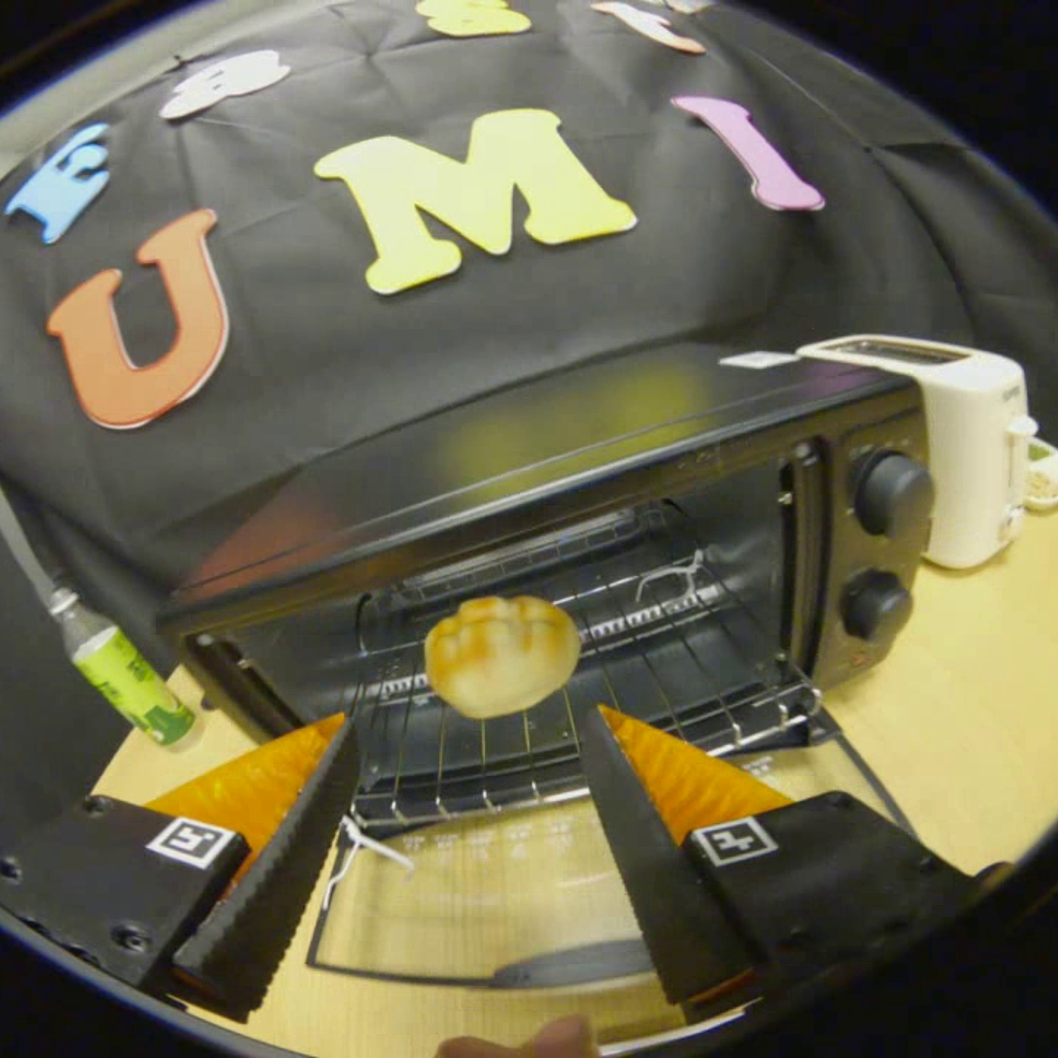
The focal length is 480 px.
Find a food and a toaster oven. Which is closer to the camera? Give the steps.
Food: pixel (503, 644), depth ≈ 20.6 cm
Toaster oven: pixel (679, 490), depth ≈ 13.5 cm
Compare the depths: 13.5 < 20.6
Answer: toaster oven
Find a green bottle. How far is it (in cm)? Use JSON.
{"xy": [105, 656], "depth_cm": 31.9}
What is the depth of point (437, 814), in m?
0.213
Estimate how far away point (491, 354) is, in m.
0.492
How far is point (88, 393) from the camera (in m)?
0.479
